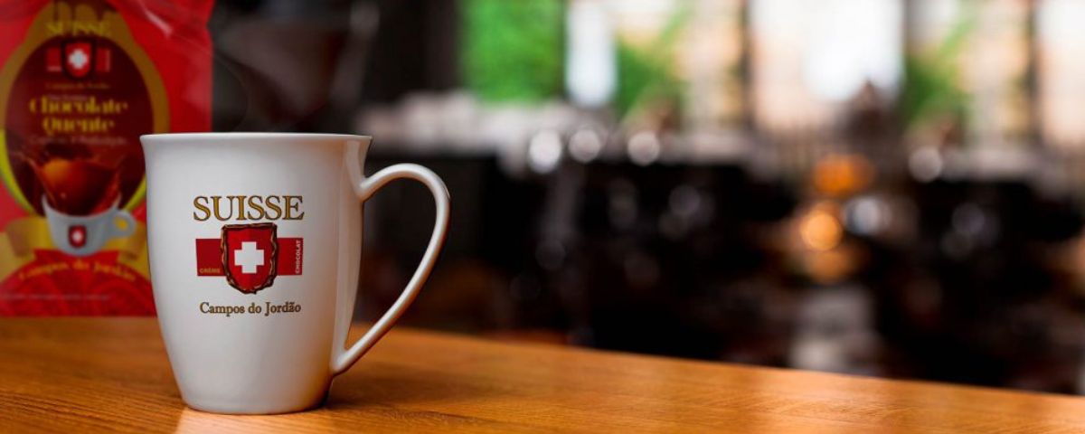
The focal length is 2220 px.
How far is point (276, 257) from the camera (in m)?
0.831
